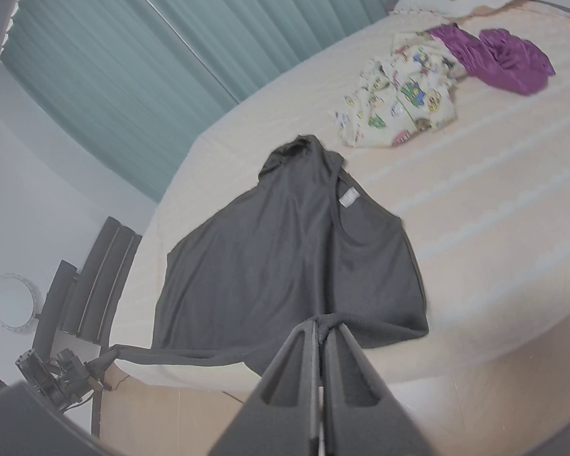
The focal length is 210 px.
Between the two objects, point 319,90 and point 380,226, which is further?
point 319,90

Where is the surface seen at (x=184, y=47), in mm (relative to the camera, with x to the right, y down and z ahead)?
(-800, -1311, 1237)

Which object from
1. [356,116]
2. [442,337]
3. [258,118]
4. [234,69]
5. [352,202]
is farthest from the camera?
[234,69]

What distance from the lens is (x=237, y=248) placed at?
1.435 feet

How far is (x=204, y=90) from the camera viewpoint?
1.52 meters

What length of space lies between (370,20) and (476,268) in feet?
5.88

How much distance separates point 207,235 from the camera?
21.48 inches

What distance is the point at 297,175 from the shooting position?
43.2 centimetres

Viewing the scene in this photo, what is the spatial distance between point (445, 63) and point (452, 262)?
0.38 m

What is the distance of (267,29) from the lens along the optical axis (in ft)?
3.75

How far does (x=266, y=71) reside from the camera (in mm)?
1390

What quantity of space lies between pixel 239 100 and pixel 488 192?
181.3 centimetres

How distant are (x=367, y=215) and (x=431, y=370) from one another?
21.7cm

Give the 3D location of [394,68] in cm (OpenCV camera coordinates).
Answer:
(19.3, -29.2, 30.0)

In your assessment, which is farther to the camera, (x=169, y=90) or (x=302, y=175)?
(x=169, y=90)

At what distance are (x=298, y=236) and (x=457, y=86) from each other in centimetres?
44.5

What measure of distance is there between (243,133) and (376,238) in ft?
2.51

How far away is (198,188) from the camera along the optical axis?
80.3 cm

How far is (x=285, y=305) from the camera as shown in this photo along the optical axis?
29.9 centimetres

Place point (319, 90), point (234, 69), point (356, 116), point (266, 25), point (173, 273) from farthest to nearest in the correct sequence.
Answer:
point (234, 69) > point (266, 25) > point (319, 90) > point (173, 273) > point (356, 116)

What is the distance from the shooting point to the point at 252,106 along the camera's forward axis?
3.521 ft

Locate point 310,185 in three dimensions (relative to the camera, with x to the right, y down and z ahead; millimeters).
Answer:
(46, -79, 390)

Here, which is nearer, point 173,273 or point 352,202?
point 352,202
